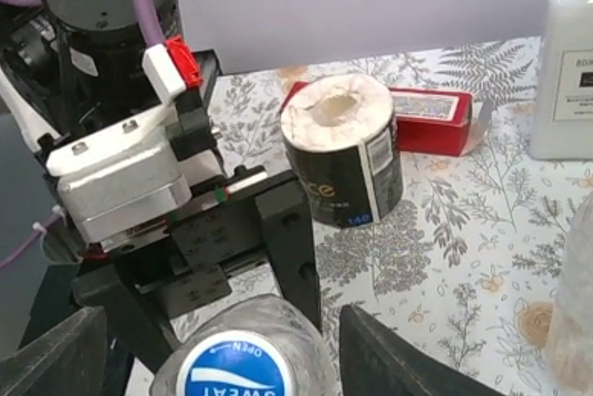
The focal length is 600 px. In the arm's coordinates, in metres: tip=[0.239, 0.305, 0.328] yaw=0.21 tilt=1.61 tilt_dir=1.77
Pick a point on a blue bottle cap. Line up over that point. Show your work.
Blue bottle cap: pixel (234, 389)
Where the gripper would land: (221, 320)
Error right in the picture ≈ 0.002 m
Error up in the picture ≈ -0.016 m
Picture right, in the arm's axes = (cos(yaw), sin(yaw)) = (cos(0.21), sin(0.21)) = (0.978, 0.208)
Picture up, in the arm's axes = (-sin(yaw), cos(yaw)) = (-0.208, 0.978)
Move = error right × picture right + error up × picture up = 0.002 × (0.978, 0.208) + (-0.016) × (-0.208, 0.978) = (0.005, -0.015) m
Goal = tip + move = (0.239, 0.305) + (0.005, -0.015) = (0.244, 0.290) m
Distance to move = √(0.005² + (-0.015)²) = 0.016 m
Lined up to begin with (within 0.02 m)? 0.016 < 0.02, so yes
